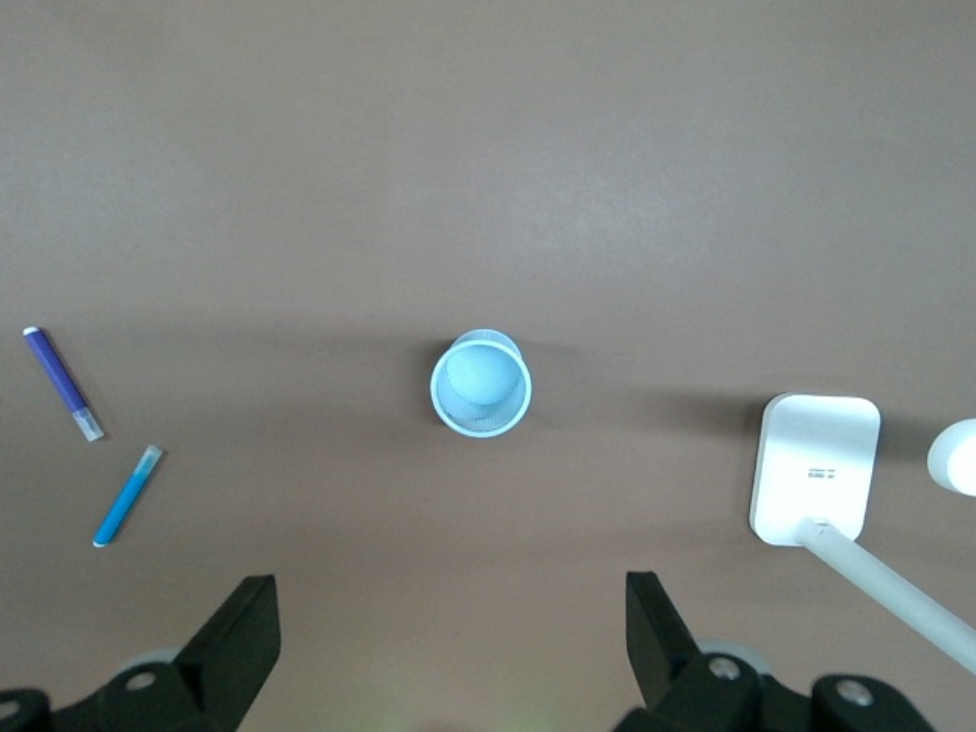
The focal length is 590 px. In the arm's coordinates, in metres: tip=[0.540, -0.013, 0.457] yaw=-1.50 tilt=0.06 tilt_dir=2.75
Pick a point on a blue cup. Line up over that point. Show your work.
Blue cup: at (479, 380)
Spot straight below the gripper: (487, 354)
Error right in the picture ~ -0.009 m
Error up in the picture ~ -0.027 m
Picture right, in the arm's axes = (cos(yaw), sin(yaw)) = (cos(-1.50), sin(-1.50)) = (0.071, -0.997)
Picture up, in the arm's axes = (-sin(yaw), cos(yaw)) = (0.997, 0.071)
Move = error right * picture right + error up * picture up = -0.009 * (0.071, -0.997) + (-0.027) * (0.997, 0.071) = (-0.028, 0.007) m
Goal = tip + move = (0.540, -0.013) + (-0.028, 0.007) = (0.512, -0.006) m
Distance to move = sqrt((-0.028)**2 + 0.007**2) = 0.029 m
Lined up before the move (within 0.02 m)? 0.029 >= 0.02, so no
